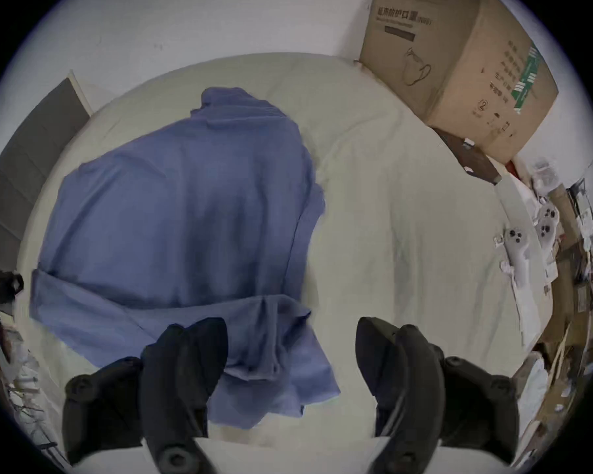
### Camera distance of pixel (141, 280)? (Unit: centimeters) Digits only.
15.4

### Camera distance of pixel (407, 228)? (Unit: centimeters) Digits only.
20.4

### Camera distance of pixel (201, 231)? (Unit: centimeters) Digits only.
18.2

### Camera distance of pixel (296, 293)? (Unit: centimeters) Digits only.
16.6

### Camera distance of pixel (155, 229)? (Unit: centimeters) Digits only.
17.8

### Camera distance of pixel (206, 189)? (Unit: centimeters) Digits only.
20.0

